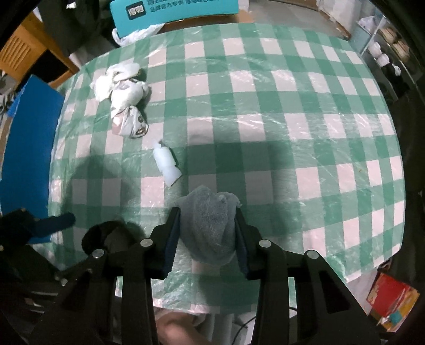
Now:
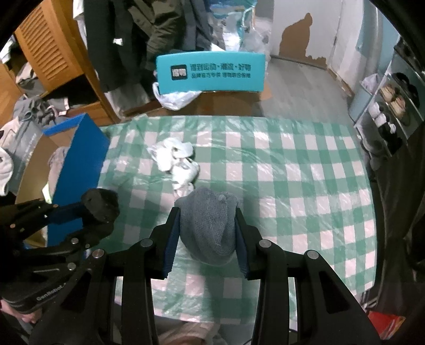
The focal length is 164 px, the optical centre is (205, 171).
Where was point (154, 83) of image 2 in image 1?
[113, 30]
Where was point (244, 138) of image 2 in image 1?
[209, 47]
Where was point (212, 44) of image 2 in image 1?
out of view
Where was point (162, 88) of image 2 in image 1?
[121, 31]
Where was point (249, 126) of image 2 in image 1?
[214, 33]
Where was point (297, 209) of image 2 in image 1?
[297, 129]
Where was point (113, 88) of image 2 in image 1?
[74, 49]
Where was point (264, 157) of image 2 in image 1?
[239, 64]
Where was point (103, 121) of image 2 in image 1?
hidden
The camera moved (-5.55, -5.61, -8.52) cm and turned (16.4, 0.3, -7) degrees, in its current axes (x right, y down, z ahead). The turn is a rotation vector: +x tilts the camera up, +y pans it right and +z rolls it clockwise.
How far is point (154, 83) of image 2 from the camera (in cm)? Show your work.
In image 1: (113, 30)
Lens distortion: too large to triangulate
Estimated depth ≈ 49.3 cm
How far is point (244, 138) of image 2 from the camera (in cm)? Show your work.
In image 1: (209, 47)
Lens distortion: too large to triangulate
Estimated depth ≈ 32.6 cm
